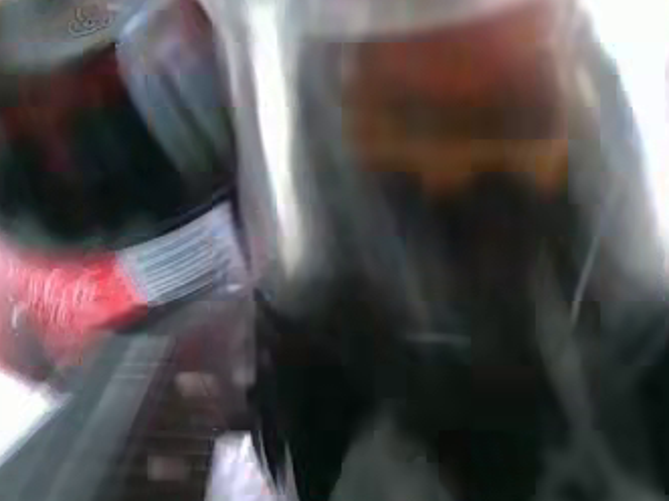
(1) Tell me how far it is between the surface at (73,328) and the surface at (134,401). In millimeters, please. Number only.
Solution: 50
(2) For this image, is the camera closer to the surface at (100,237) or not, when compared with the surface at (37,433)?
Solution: no
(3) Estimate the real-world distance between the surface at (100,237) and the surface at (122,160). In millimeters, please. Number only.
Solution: 11
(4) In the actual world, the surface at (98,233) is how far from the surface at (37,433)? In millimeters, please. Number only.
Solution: 39
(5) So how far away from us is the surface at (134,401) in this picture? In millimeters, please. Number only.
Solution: 70
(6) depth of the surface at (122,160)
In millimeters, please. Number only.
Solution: 97
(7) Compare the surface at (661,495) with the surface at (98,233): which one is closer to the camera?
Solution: surface at (661,495)
